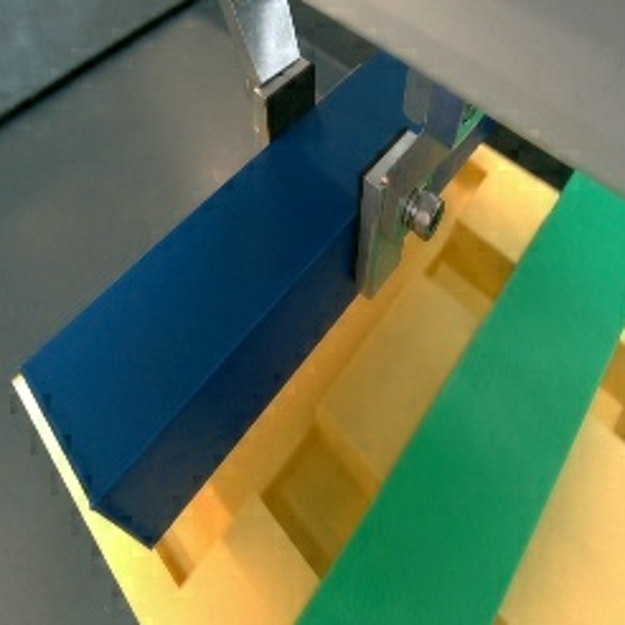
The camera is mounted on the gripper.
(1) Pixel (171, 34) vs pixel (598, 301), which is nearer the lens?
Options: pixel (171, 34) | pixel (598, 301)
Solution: pixel (598, 301)
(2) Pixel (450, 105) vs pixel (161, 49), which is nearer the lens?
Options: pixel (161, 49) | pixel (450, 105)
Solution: pixel (450, 105)
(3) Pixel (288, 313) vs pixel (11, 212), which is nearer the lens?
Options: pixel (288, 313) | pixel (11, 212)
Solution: pixel (288, 313)
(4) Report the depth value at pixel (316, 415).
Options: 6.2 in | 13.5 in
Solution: 6.2 in
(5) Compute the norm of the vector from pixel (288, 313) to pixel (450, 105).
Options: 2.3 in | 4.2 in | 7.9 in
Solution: 2.3 in
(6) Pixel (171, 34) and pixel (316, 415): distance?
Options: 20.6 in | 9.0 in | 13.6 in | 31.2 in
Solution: 13.6 in
